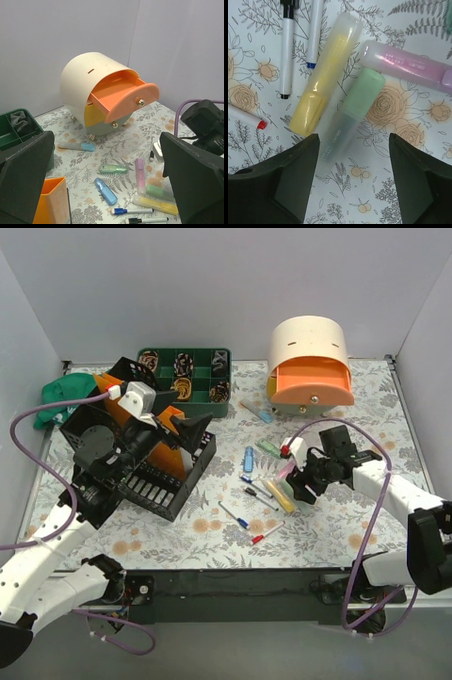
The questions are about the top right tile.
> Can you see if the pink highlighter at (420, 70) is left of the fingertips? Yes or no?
no
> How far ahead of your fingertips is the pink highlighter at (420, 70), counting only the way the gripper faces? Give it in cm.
About 5.3 cm.
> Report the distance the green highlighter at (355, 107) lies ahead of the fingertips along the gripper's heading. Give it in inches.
Approx. 1.2 in.
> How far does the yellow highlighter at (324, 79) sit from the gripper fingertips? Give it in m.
Close to 0.058 m.
